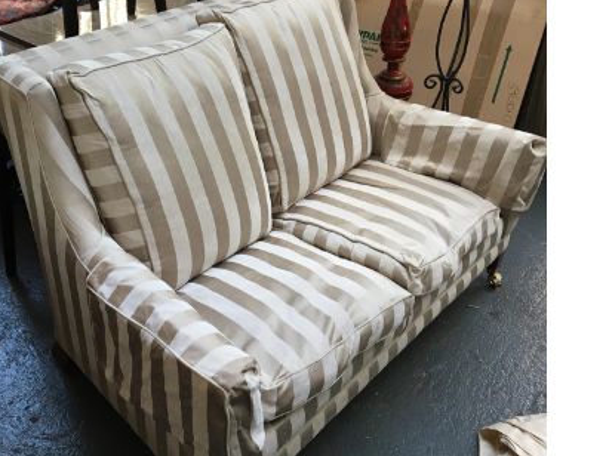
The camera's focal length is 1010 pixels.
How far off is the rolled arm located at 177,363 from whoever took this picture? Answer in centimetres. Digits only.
194.0

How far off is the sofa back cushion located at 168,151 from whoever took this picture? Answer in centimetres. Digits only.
228.6

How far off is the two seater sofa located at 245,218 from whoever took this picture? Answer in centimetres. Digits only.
246.7

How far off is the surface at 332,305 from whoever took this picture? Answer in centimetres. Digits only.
229.1

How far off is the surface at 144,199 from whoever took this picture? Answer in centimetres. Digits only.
224.8

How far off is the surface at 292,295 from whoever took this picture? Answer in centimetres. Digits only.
231.5

